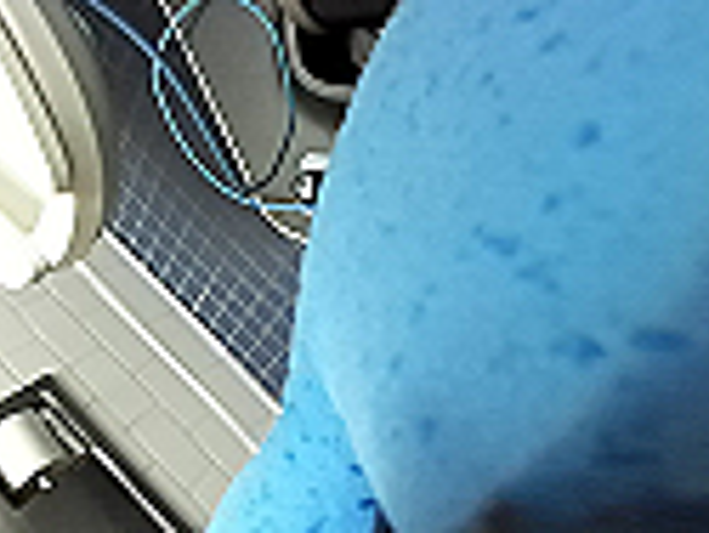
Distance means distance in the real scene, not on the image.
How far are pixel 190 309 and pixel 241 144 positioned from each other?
2.409ft

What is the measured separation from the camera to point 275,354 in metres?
1.059

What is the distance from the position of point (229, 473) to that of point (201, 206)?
542 mm

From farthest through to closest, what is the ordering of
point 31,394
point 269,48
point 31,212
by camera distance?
point 31,394
point 31,212
point 269,48

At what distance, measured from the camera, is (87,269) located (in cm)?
107.1

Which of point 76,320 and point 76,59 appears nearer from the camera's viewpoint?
point 76,59

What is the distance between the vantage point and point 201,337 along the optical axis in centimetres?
112.7

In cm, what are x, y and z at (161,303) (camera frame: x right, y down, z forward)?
(-43.3, 8.3, 110.8)

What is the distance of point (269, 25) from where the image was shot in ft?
1.402

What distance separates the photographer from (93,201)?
545 mm

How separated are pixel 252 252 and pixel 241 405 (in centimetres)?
34.3

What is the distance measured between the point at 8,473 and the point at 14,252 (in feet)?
1.646

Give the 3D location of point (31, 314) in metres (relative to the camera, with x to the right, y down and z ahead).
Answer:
(-0.680, 0.102, 1.030)

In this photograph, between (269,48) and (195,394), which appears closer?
(269,48)

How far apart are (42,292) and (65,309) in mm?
60

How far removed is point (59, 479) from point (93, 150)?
2.266ft

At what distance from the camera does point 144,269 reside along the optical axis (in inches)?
44.51

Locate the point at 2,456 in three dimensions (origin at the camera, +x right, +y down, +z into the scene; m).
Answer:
(-0.622, 0.337, 0.862)

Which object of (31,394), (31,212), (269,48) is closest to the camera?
(269,48)

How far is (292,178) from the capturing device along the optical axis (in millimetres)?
463

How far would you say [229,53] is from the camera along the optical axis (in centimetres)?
45.7

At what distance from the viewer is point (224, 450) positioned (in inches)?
40.16

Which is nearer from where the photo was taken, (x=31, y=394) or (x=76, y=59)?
(x=76, y=59)
